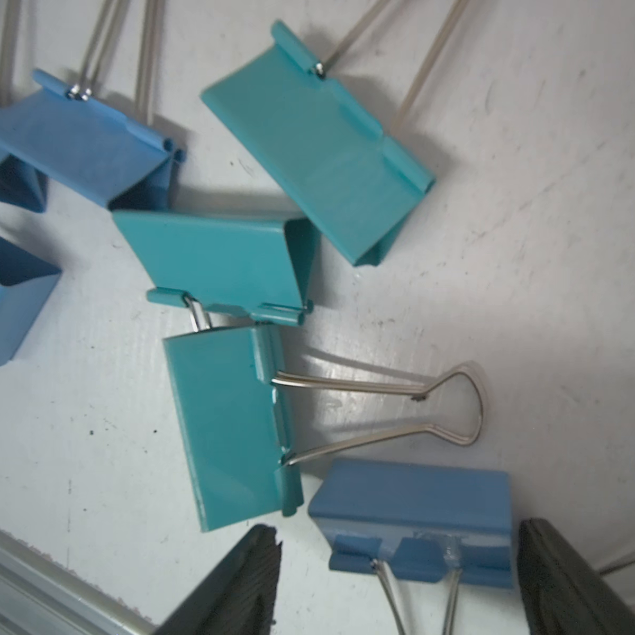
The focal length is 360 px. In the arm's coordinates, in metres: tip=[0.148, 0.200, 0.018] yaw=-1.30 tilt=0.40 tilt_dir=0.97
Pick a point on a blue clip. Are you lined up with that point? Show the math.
Blue clip: pixel (414, 502)
Spot straight below the gripper: (384, 533)
Error right in the image ≈ 0.008 m
Error up in the image ≈ 0.014 m
Image right, in the arm's axes = (cos(yaw), sin(yaw)) = (cos(-1.30), sin(-1.30)) = (0.267, -0.964)
Image up, in the arm's axes = (-sin(yaw), cos(yaw)) = (0.964, 0.267)
Move = error right × image right + error up × image up = 0.008 × (0.267, -0.964) + 0.014 × (0.964, 0.267) = (0.016, -0.004) m
Target = tip + move = (0.148, 0.200) + (0.016, -0.004) = (0.164, 0.196) m
Distance to move = √(0.016² + (-0.004)²) = 0.016 m
Lined up (within 0.02 m)? 0.016 < 0.02, so yes
